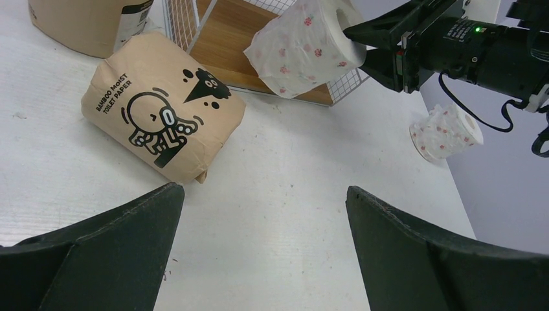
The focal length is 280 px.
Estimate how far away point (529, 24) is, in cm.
24.6
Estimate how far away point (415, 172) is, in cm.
63.5
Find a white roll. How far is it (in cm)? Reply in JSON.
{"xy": [302, 53], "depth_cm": 34.3}
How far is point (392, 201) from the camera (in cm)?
53.2
